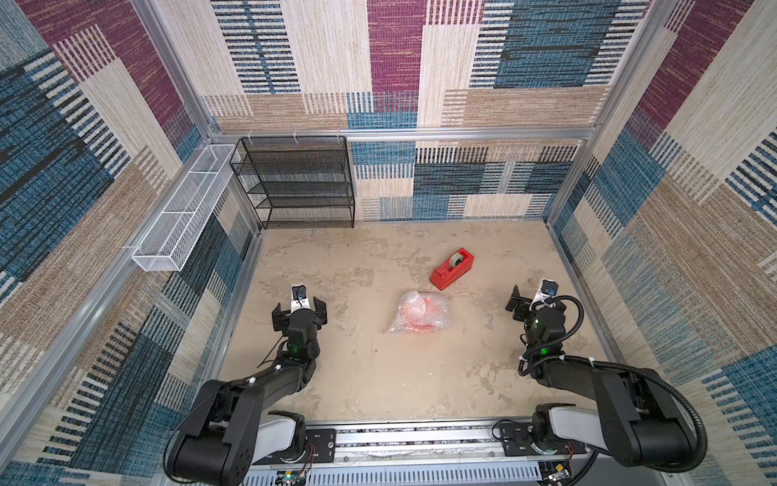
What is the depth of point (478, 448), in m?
0.748
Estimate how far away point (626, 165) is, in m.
0.857
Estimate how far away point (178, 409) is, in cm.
81.1
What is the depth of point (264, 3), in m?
0.703
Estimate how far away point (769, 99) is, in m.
0.528
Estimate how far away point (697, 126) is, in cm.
65.4
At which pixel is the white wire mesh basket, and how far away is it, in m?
(170, 241), 0.721 m
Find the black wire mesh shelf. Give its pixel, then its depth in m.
(295, 182), 1.118 m
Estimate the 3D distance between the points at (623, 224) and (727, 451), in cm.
54.8
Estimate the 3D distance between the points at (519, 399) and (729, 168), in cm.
67.2
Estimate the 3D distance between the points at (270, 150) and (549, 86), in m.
0.870
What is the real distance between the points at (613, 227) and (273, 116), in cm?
106.8
